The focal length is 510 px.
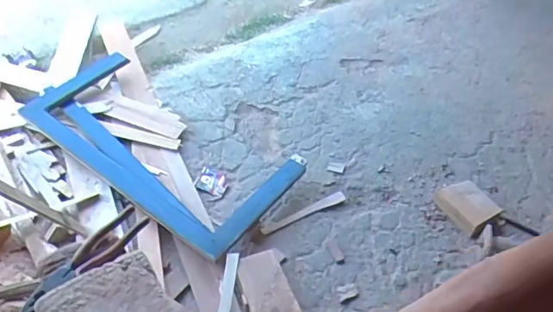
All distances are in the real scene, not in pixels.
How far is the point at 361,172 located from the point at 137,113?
78.4 cm

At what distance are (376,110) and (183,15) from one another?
0.96 meters

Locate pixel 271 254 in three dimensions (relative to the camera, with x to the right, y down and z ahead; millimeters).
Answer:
(-13, 267, 1394)

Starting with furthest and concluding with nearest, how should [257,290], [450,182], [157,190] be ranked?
[450,182] > [157,190] > [257,290]

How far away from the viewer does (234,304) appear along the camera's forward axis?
132.3 cm

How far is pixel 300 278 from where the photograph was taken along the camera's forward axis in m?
1.41

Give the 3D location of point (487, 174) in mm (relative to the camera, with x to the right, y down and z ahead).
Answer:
(720, 63, 1758)

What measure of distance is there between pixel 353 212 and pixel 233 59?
0.77 m

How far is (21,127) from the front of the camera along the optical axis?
64.53 inches

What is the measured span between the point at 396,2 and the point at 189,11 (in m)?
0.98

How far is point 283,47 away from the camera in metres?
2.06

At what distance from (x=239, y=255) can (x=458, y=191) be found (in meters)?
0.75

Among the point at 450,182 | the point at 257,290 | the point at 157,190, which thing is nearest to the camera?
the point at 257,290

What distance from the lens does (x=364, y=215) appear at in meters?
1.59

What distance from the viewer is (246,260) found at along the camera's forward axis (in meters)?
1.36

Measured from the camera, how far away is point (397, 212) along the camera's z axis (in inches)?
63.34

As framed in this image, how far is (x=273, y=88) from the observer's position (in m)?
1.90

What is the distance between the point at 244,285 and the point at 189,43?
119.7 cm

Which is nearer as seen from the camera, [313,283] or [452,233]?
[313,283]

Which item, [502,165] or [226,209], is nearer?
[226,209]

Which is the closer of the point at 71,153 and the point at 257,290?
the point at 257,290

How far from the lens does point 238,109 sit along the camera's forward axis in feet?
5.94

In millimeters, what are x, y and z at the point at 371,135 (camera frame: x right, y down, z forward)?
(337, -72, 1820)
